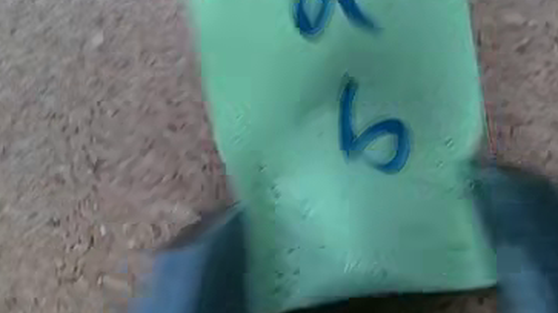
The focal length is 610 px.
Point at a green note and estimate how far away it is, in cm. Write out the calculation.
Position in the image: (342, 94)
Edge pixels: (211, 116), (479, 75)
Span in the image = √((479 - 211)² + (116 - 75)²) = 271 px
Real span ≈ 4.9 cm
Depth = focal length · real span / span in the image = 610 · 4.9 / 271 = 11.0 cm
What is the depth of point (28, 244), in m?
0.120
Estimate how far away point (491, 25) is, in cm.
12.3
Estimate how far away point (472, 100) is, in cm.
11.0
